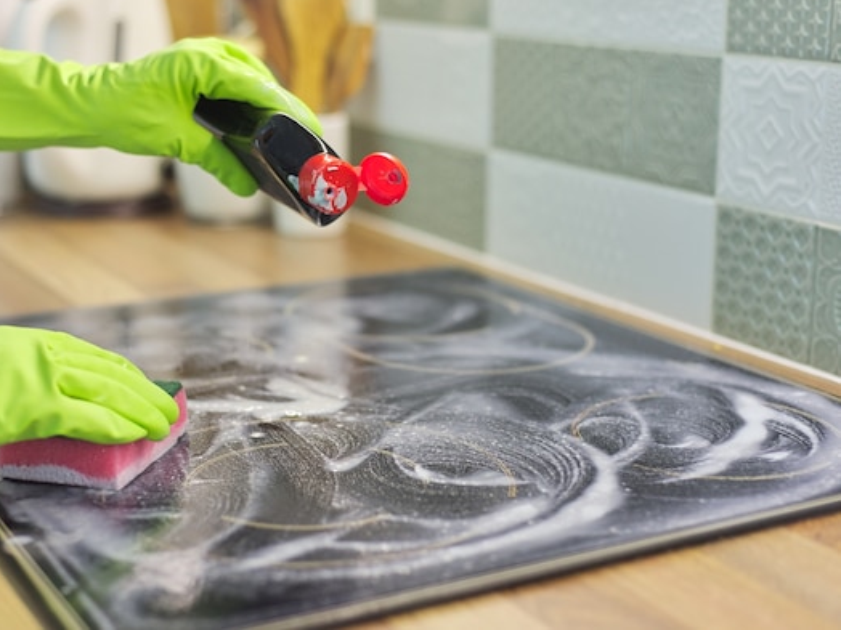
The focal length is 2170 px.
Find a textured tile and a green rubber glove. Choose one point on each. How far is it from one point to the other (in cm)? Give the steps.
Textured tile: pixel (604, 233), depth: about 162.5 cm
Green rubber glove: pixel (82, 100), depth: about 140.4 cm
Difference across the image: about 37.2 cm
Depth difference = 162.5 - 140.4 = 22.1 cm
Total distance = sqrt(difference across the image^2 + depth difference^2) = sqrt(37.2^2 + 22.1^2) = 43.3 cm
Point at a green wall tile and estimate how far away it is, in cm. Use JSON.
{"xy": [610, 109], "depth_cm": 160.4}
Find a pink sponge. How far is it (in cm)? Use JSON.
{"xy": [89, 456], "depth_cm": 121.1}
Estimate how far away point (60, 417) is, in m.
1.187
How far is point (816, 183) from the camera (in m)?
1.416
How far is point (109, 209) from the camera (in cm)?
196.8
